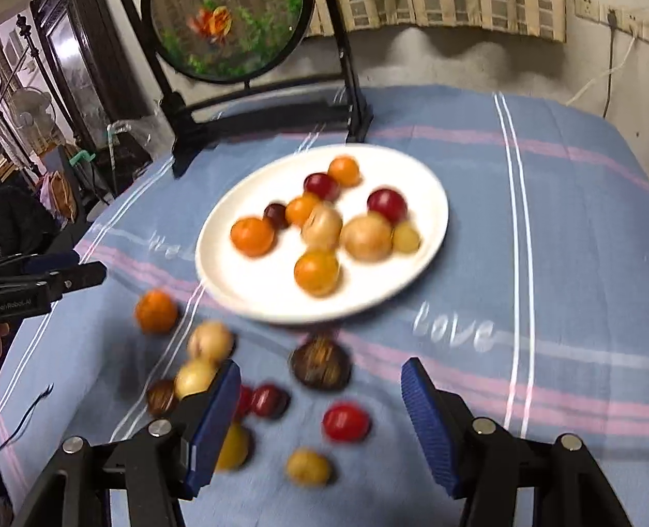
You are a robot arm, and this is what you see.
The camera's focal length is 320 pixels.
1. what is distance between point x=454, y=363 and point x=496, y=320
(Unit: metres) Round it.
0.05 metres
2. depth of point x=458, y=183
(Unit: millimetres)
325 millimetres
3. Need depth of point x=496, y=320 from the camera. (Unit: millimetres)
217 millimetres
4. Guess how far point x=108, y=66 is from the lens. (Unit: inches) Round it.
41 inches
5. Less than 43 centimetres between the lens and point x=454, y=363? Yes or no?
yes
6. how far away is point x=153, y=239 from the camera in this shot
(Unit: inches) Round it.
16 inches
